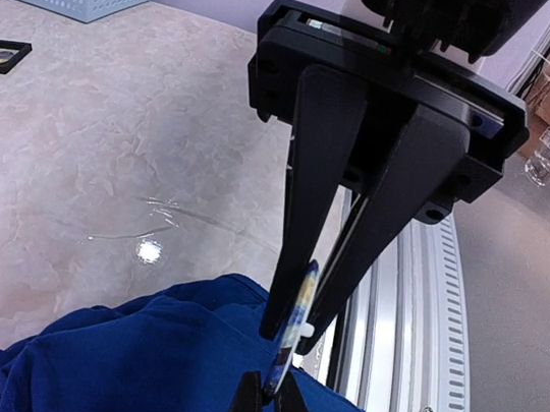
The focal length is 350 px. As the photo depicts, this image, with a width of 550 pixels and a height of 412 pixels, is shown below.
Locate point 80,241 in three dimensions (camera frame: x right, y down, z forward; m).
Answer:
(-0.147, 0.027, 0.242)

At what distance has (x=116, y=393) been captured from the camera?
0.120 meters

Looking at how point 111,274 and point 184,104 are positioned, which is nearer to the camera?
point 111,274

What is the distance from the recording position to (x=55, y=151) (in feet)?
0.940

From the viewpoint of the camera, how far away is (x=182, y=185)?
311 mm

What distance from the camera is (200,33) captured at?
1.713 feet

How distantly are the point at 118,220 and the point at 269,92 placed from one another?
192 mm

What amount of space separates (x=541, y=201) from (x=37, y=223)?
760mm

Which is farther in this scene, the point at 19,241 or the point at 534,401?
the point at 534,401

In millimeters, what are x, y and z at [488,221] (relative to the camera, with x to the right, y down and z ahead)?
(296, 22, 435)

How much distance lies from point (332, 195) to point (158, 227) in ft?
0.695

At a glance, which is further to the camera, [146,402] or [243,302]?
[243,302]

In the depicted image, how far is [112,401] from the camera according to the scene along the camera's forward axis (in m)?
0.117

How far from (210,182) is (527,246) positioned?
0.452 metres

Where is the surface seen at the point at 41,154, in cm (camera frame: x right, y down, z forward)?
(-21.5, -4.8, 27.9)

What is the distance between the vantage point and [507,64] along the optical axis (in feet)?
1.849

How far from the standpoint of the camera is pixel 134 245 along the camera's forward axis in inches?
10.13

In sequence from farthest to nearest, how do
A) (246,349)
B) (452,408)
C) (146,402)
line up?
1. (452,408)
2. (246,349)
3. (146,402)

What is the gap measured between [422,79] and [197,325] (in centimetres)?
14.1

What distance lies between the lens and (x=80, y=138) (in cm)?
30.6

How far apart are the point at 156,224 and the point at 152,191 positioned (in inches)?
1.38

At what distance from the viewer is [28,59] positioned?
1.176 ft

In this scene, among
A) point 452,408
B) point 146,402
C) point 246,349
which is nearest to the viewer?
point 146,402
